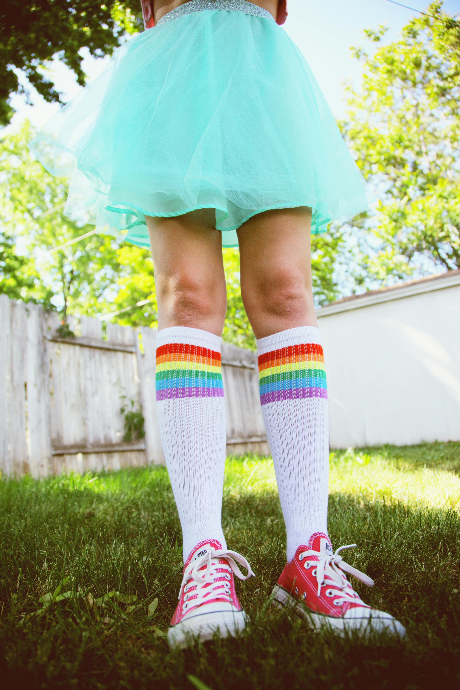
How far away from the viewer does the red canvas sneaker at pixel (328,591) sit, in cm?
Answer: 66 centimeters
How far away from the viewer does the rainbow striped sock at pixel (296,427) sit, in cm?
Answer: 80 centimeters
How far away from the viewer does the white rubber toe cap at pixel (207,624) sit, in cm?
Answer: 61 centimeters
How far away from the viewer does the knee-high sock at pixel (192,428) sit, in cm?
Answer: 78 centimeters
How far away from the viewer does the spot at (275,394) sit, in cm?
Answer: 83 centimeters
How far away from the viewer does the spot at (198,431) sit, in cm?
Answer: 78 centimeters
